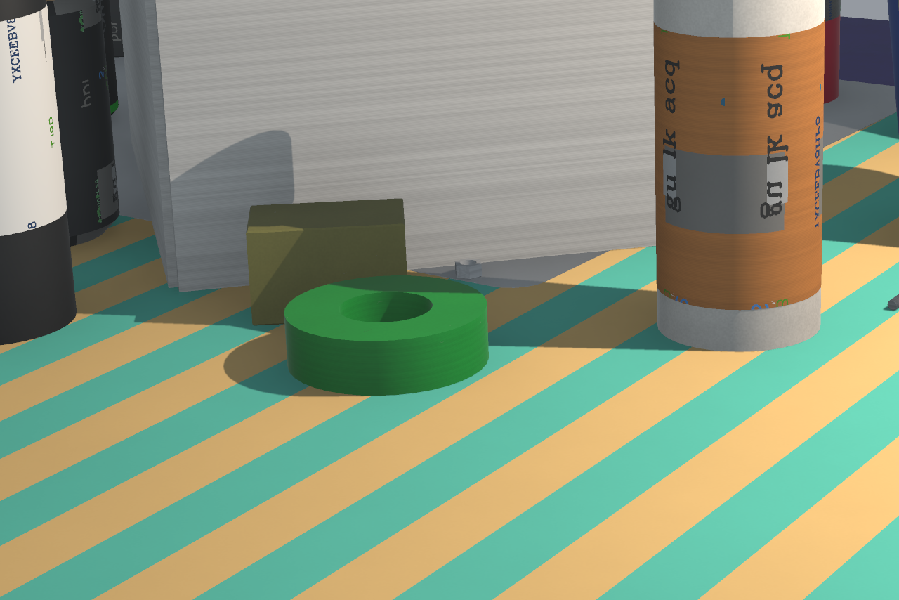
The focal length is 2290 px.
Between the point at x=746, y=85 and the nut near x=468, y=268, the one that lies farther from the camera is the nut near x=468, y=268.
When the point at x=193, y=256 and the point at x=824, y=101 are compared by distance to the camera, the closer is the point at x=193, y=256.
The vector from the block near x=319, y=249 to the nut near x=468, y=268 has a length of 7 cm.
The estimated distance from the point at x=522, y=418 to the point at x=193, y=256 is 19 cm.
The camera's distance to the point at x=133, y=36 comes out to 95 cm.
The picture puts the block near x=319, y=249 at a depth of 81 cm.
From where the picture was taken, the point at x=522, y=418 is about 73 cm away.
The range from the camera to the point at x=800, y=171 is 76 cm.
